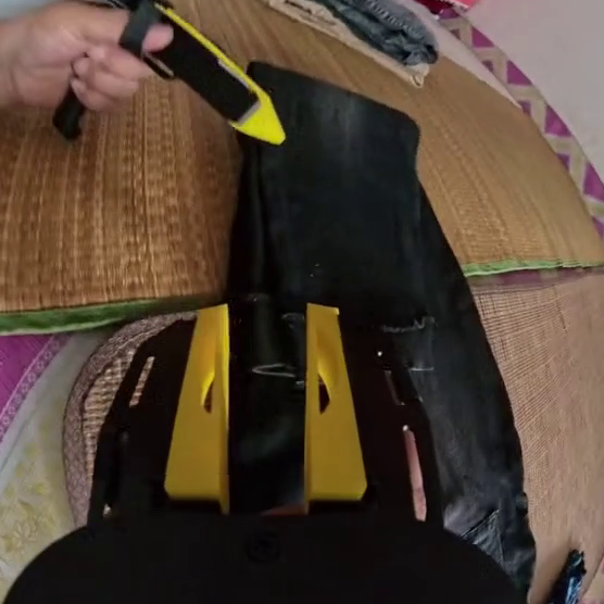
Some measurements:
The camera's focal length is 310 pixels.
[request] Which lies at a shorter distance from the camera: the spot at pixel (511, 86) or the spot at pixel (135, 104)?
[reply] the spot at pixel (135, 104)
[request] Which lies at a shorter distance from the camera: the spot at pixel (467, 255) or the spot at pixel (38, 274)?
[reply] the spot at pixel (38, 274)
[request] Give me the range from the camera to the spot at pixel (28, 276). [cm]
[reply] around 16.1 cm
